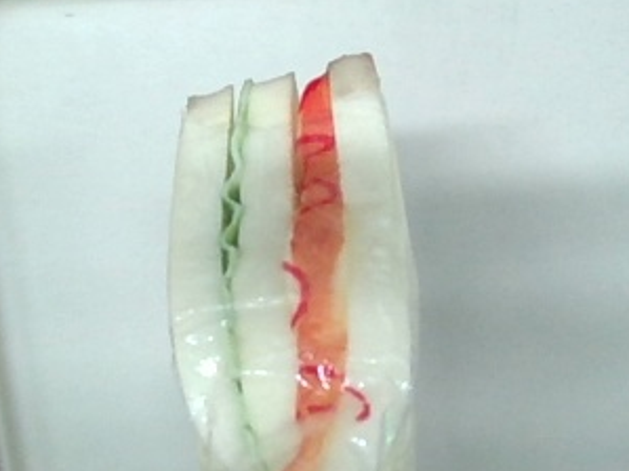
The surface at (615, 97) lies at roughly 33 cm from the camera.
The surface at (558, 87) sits 33 cm from the camera.
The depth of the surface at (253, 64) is 33 cm.
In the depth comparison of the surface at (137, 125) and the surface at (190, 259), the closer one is the surface at (190, 259).
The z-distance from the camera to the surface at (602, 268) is 35 cm.
